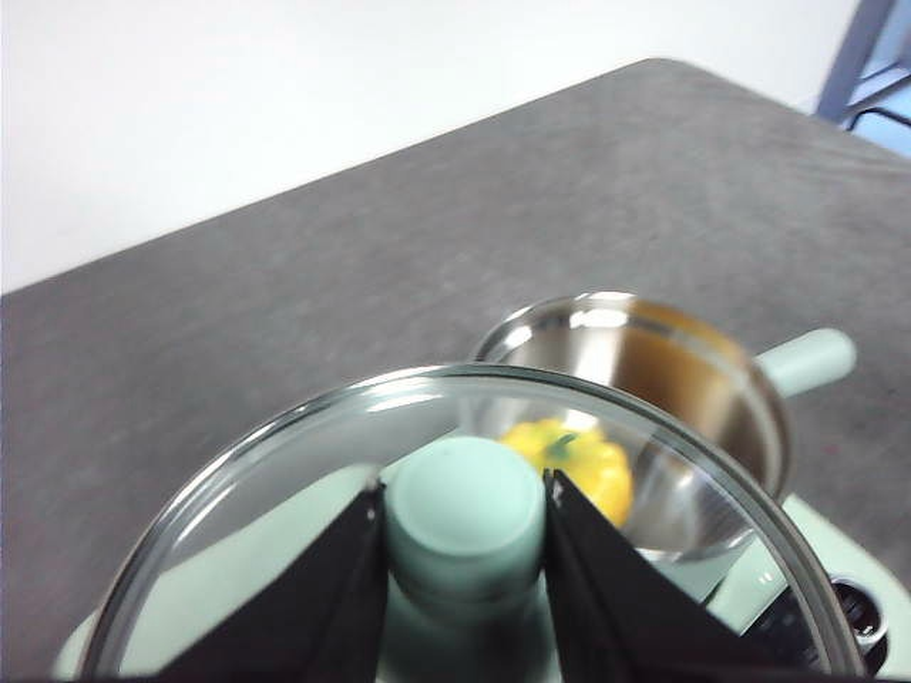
Q: Tell me whether the lid is left or right of the small mint-green knob in the image.
A: left
Q: Suppose the fingers open to 1 cm. Is the small mint-green knob too wide to slip between them?
A: yes
